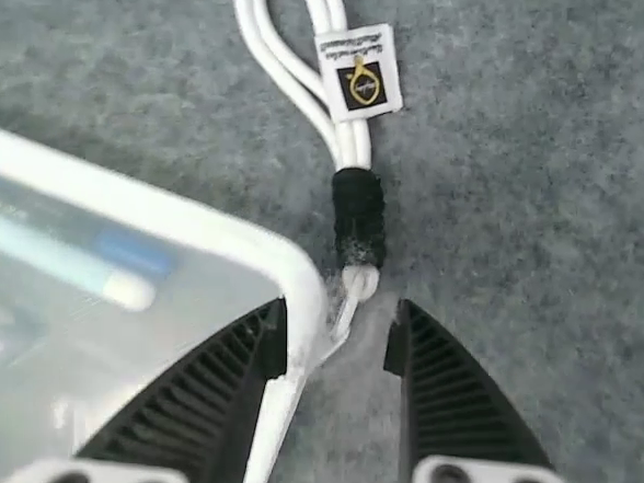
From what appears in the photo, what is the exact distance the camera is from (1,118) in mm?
208

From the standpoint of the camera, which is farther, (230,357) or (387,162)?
(387,162)

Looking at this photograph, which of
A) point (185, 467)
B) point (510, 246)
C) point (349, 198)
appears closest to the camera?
point (185, 467)

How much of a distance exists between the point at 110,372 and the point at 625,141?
0.237 m

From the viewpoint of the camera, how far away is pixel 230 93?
0.694ft

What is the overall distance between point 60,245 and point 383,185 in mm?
135

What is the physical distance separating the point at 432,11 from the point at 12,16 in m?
0.185

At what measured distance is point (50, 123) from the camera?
0.208 meters

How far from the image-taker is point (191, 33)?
21.5 cm

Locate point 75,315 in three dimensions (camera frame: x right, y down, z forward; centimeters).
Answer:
(-10.0, 3.0, 20.2)

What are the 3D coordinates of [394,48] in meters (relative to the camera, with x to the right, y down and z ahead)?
(0.032, -0.085, 0.218)

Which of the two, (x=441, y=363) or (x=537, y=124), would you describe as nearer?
(x=441, y=363)

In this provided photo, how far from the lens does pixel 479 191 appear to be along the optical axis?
0.692 feet

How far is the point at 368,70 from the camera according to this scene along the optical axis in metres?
0.196

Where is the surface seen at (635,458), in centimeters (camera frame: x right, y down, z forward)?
(12.4, 8.6, 19.5)

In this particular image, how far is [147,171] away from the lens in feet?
0.674

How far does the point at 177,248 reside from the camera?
201 millimetres

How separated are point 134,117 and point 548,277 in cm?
18.6

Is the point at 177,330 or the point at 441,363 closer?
the point at 441,363

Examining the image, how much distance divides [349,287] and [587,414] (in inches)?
4.27

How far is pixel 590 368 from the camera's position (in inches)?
7.92

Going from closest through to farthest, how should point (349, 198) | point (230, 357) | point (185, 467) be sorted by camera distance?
point (185, 467), point (230, 357), point (349, 198)

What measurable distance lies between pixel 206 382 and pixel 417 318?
57 mm
